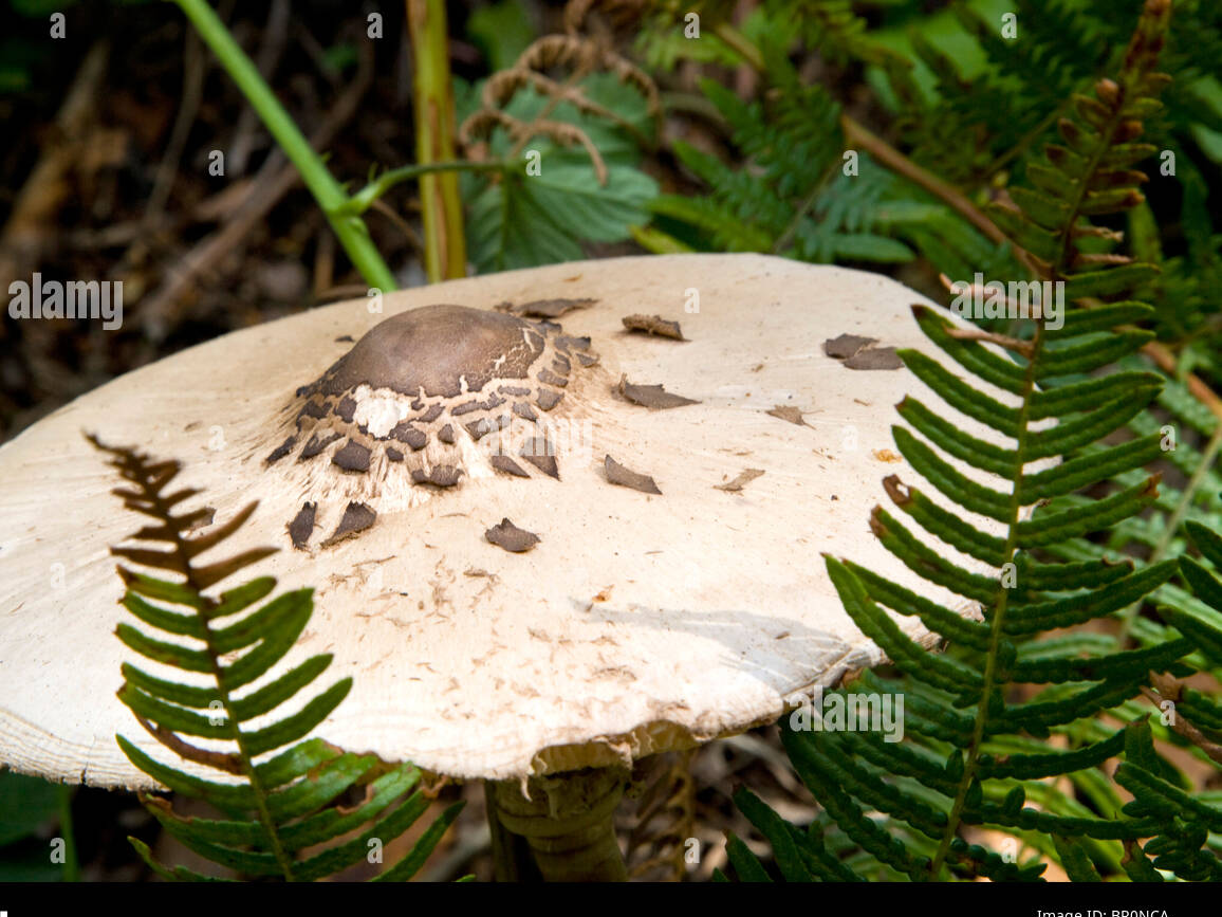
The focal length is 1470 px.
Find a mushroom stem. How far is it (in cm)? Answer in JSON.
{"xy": [566, 822], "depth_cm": 25.9}
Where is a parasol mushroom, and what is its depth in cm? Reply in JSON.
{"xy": [452, 528], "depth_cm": 23.4}
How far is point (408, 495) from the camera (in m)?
0.244
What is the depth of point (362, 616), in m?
0.220
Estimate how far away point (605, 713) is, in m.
0.201
